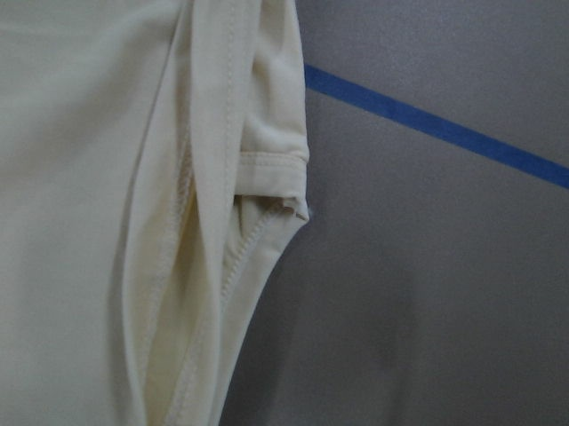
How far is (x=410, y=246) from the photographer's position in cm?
18.9

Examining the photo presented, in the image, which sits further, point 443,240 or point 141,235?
point 443,240

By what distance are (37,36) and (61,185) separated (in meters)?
0.06

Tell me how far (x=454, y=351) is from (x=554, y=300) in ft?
0.19

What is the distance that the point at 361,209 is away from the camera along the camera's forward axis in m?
0.19

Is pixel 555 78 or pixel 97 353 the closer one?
pixel 97 353

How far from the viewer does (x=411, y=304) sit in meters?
0.19

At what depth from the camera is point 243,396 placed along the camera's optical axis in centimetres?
17.4

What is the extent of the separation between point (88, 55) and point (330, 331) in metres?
0.16

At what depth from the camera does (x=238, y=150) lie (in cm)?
16.8

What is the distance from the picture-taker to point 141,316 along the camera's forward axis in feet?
0.54

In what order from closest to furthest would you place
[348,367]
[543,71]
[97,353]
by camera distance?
[97,353], [348,367], [543,71]

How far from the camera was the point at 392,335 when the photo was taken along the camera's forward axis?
0.19 meters

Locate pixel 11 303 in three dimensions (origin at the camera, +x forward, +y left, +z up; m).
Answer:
(0.157, 0.105, -0.035)

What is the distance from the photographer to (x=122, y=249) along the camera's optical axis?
0.17 m

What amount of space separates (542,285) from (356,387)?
0.339ft

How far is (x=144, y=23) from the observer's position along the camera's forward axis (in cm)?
17.4

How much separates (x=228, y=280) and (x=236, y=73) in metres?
0.09

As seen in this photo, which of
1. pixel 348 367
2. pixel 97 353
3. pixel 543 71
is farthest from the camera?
pixel 543 71

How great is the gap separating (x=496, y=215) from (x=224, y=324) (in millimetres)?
137

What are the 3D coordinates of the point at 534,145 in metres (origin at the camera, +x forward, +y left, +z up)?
(0.202, -0.123, 0.033)

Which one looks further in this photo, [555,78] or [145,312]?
[555,78]

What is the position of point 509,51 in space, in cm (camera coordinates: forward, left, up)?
(20.3, -11.1, 8.0)
